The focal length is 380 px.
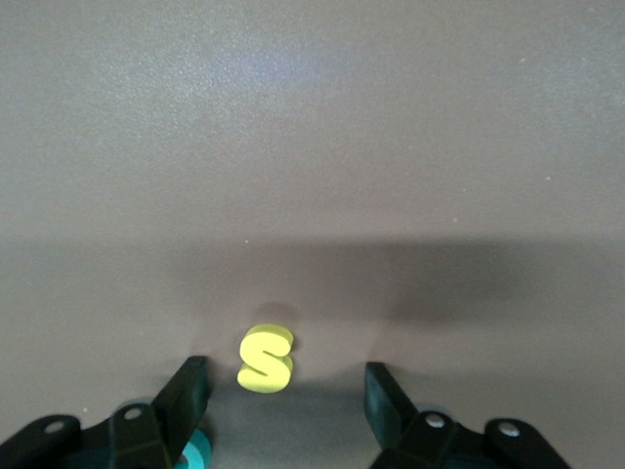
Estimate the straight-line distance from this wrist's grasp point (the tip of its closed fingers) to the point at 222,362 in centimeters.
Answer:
3.1

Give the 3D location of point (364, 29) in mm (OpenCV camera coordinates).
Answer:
(17, -71, 129)

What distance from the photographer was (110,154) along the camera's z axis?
0.140m

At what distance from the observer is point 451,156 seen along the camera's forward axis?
13.3 centimetres

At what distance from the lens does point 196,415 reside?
0.463 ft

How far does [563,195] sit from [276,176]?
103 mm

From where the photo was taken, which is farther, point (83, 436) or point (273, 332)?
point (273, 332)

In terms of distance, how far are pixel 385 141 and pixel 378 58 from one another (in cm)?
2.8

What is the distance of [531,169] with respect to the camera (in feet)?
0.434

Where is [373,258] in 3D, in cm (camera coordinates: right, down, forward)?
(2.2, 0.8, 14.0)

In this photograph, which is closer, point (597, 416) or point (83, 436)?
point (83, 436)

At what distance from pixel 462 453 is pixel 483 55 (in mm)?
124

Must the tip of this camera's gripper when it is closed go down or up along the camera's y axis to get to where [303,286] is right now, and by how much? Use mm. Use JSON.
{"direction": "up", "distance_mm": 41}

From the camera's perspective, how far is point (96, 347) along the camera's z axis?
0.501 feet

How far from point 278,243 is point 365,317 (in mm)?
43

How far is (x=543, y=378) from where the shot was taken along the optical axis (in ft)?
0.471

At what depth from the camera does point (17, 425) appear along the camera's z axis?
0.161 metres

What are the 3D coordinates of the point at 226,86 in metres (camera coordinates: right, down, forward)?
(-0.032, -0.053, 0.134)

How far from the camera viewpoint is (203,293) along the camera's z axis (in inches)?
5.76

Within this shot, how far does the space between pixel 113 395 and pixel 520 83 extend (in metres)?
0.196

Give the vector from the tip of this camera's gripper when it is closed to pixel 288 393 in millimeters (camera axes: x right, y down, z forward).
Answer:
(0, 3, -13)

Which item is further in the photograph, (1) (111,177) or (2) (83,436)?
(1) (111,177)

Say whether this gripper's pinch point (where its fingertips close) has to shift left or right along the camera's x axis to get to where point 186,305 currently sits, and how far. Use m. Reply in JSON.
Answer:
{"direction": "left", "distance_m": 0.040}

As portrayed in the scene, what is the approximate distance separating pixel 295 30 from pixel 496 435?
139mm

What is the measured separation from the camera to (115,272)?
5.80 inches
